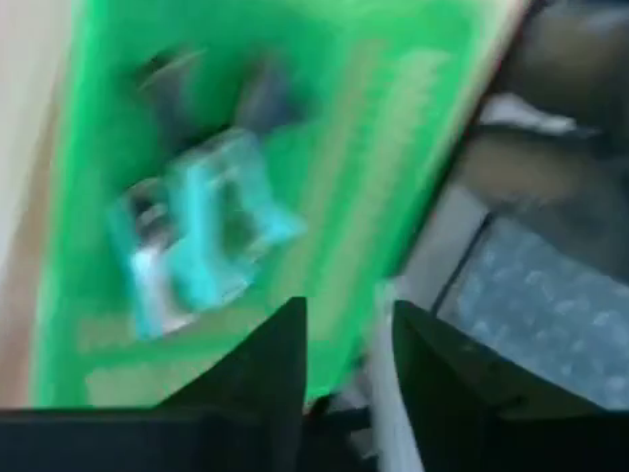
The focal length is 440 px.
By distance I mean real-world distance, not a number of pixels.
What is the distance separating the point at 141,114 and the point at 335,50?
0.288 feet

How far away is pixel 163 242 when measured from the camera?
16.3cm

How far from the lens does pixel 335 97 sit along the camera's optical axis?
0.201 m

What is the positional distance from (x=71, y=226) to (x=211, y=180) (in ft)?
0.168

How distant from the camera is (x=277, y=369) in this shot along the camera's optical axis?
70mm

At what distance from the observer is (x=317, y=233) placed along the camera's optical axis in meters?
0.236

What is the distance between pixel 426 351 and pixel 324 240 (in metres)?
0.163

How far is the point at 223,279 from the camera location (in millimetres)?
173

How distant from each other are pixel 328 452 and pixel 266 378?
20.8 cm

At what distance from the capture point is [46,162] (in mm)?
154

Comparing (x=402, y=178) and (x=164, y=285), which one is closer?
(x=164, y=285)

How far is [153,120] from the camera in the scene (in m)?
0.153

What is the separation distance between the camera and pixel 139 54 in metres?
0.142

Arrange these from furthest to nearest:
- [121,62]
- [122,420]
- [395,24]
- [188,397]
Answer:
[395,24] → [121,62] → [188,397] → [122,420]

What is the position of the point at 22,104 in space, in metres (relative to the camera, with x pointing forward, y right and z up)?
(0.141, -0.096, 0.043)

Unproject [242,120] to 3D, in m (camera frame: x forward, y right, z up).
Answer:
(0.168, -0.028, 0.044)

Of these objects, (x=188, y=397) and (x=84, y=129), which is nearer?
(x=188, y=397)

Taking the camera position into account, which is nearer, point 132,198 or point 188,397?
point 188,397

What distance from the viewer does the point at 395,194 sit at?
255mm

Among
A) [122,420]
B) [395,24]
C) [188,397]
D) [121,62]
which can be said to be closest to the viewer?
[122,420]

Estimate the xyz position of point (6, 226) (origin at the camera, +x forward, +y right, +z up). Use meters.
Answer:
(0.156, -0.112, 0.003)
